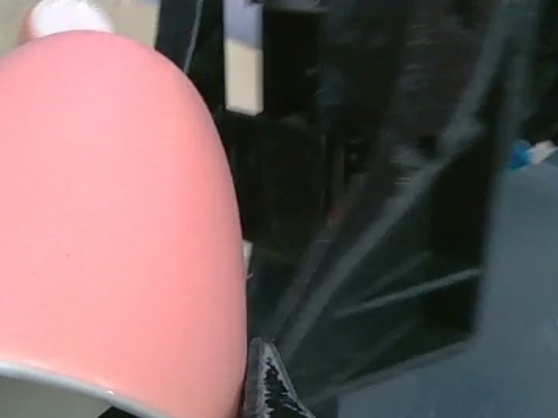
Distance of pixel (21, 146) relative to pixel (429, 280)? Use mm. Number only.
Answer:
112
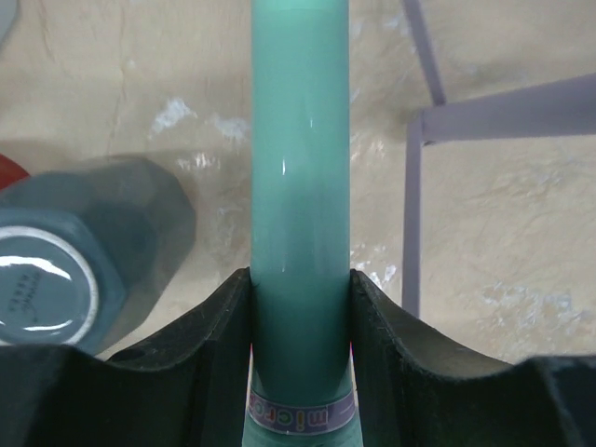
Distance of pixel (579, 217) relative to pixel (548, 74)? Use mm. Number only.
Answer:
101
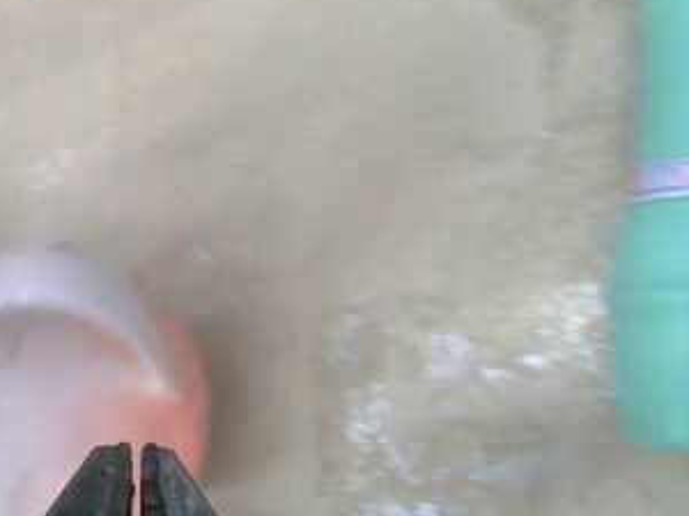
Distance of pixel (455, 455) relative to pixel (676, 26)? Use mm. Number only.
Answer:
131
